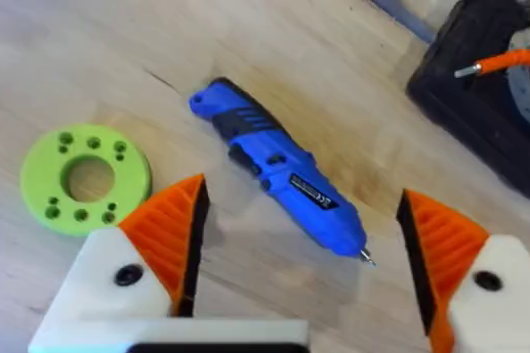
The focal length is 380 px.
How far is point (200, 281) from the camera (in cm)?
33.0
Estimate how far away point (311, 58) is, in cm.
40.0
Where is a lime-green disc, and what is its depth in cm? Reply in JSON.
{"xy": [84, 178], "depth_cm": 30.8}
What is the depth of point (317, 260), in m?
0.370
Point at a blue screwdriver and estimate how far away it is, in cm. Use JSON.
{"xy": [277, 167], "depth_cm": 32.7}
